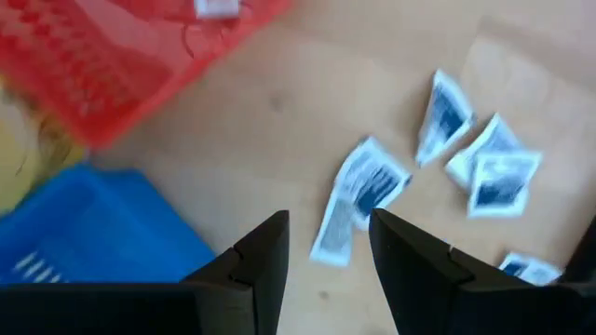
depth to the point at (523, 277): 246 mm
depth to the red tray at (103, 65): 170 mm
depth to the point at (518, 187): 216 mm
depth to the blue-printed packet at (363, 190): 211 mm
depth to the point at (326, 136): 201 mm
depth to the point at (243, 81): 187 mm
